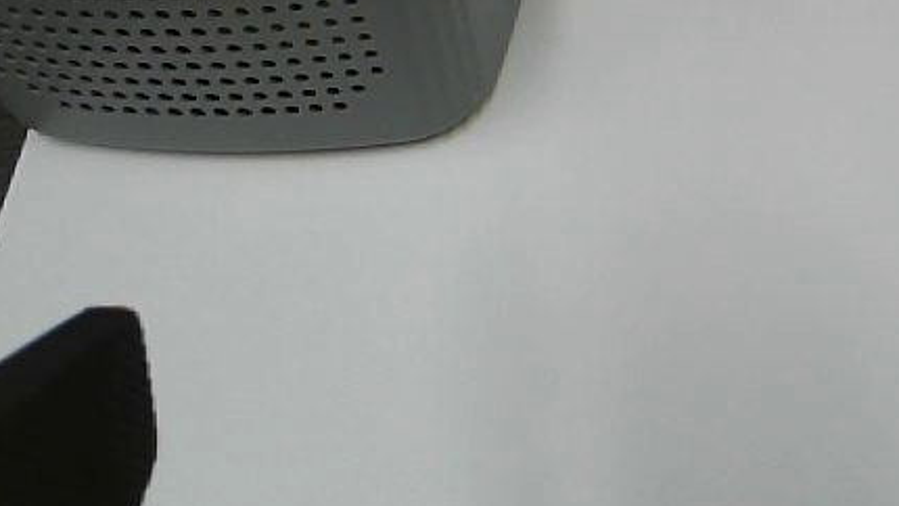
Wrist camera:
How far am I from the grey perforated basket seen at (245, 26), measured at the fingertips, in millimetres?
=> roughly 305 mm
